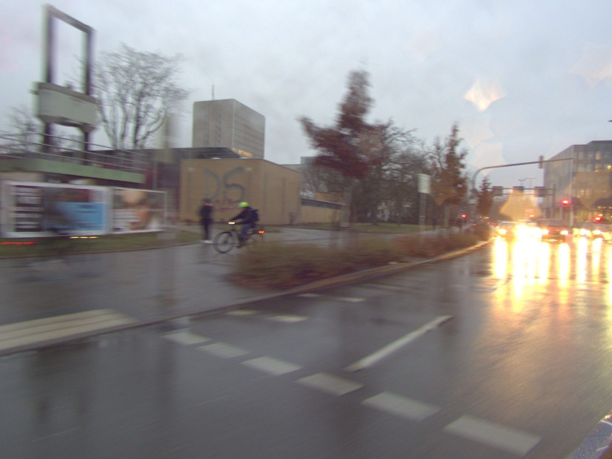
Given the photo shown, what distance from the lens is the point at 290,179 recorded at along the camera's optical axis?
43.1m

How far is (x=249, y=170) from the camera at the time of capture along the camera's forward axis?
36.1m

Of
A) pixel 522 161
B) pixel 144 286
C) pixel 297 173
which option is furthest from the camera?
pixel 297 173

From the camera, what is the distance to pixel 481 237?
26935 millimetres

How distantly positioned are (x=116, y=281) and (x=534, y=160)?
28.7 metres

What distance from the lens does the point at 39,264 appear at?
753 centimetres

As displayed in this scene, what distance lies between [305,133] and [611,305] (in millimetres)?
7770

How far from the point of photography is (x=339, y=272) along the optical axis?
10623mm

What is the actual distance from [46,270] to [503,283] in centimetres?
1009

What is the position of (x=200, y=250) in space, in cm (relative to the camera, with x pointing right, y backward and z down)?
(-350, -1345, 66)

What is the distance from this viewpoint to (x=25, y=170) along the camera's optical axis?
13.8m

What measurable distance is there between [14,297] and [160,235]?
35.1 feet

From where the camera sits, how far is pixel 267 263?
906 cm

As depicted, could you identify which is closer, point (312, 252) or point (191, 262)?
point (312, 252)

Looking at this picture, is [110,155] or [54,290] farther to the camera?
[110,155]

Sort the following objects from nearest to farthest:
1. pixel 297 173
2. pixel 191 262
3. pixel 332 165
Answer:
1. pixel 191 262
2. pixel 332 165
3. pixel 297 173

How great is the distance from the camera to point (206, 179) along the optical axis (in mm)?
37520

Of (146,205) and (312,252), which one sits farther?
(146,205)

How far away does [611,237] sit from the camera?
1380 inches

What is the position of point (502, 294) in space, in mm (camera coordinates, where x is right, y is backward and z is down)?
(4049, -8707, 1281)

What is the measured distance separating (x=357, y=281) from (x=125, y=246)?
759 centimetres

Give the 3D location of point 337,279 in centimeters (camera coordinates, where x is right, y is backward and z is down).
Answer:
(74, -978, 115)

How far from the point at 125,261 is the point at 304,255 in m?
4.64
